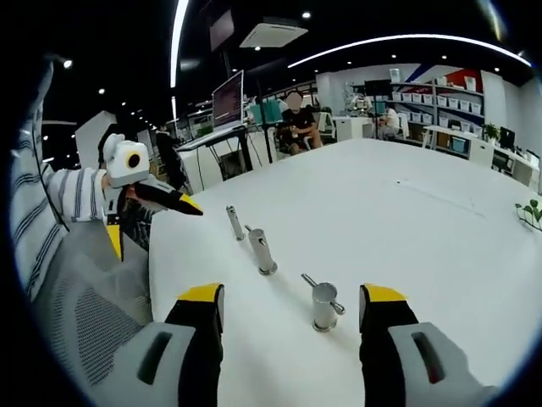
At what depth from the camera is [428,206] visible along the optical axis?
0.29 metres

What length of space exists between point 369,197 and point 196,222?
399 mm

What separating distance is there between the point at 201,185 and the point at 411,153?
2.01 metres

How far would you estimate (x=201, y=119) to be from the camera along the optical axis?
4584mm

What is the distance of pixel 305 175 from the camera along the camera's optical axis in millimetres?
539

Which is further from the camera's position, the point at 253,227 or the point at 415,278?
the point at 253,227

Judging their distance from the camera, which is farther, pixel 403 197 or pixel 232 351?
pixel 403 197

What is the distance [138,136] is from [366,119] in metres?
6.13

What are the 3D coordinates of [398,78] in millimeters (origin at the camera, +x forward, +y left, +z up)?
(3036, -3024, 3358)

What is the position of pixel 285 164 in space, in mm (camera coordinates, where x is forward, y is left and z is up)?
(681, -13, 166)

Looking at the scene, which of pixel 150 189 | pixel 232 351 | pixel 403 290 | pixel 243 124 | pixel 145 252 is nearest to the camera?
pixel 232 351

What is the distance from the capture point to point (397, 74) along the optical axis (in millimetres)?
2983

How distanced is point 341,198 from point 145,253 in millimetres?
461

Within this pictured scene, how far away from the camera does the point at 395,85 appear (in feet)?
10.61

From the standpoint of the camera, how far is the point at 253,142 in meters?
2.12

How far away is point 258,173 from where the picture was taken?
2.061 ft

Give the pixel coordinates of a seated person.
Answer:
(296, 114)

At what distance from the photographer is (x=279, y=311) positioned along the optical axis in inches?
7.04
